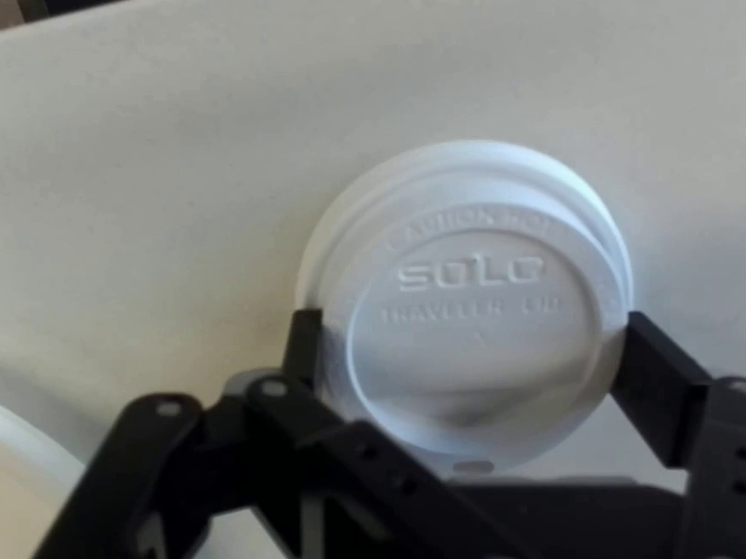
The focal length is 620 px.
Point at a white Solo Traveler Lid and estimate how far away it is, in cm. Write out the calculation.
Position in the image: (472, 305)
Edges: (325, 215), (611, 382)
Size in pixels = sqrt((611 - 325)^2 + (382 - 215)^2) = 331 px
Real size: about 8.3 cm
Depth = focal length * real size / size in pixels = 620 * 8.3 / 331 = 15.5 cm
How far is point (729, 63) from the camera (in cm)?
14.8
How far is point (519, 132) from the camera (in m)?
0.153
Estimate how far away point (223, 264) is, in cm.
16.5
